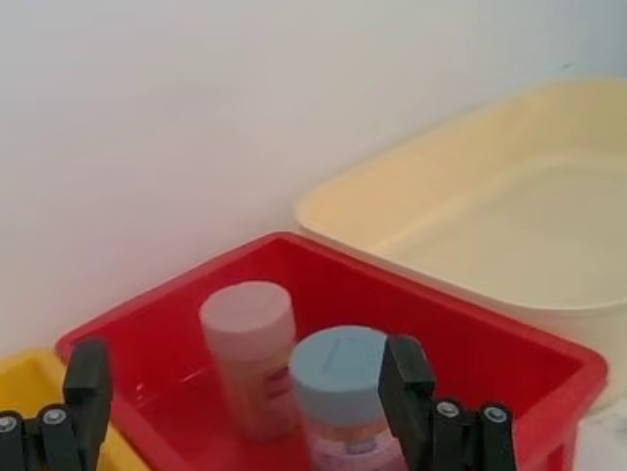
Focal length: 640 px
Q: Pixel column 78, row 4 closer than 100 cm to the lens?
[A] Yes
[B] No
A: [A]
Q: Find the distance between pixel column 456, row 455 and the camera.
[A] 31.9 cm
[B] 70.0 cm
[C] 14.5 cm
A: [C]
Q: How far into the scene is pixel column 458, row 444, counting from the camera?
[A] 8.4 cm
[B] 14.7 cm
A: [B]
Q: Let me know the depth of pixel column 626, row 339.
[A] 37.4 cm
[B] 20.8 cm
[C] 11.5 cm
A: [A]
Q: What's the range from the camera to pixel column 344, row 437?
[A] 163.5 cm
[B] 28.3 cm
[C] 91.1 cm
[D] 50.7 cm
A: [B]
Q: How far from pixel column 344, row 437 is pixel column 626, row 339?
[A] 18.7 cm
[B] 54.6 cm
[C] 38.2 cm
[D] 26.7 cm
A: [A]
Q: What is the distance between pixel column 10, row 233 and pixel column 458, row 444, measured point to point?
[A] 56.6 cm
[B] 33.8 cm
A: [B]
